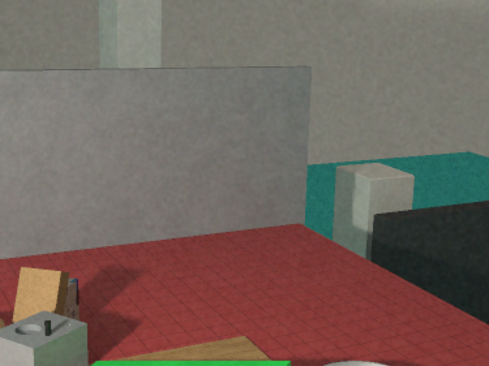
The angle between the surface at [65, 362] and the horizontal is 90 degrees.
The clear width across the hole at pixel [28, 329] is 1.2 in.
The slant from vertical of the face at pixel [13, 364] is 0 degrees.
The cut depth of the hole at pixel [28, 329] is 0.3 in.
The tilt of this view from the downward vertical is 76 degrees.
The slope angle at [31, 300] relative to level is 67 degrees.
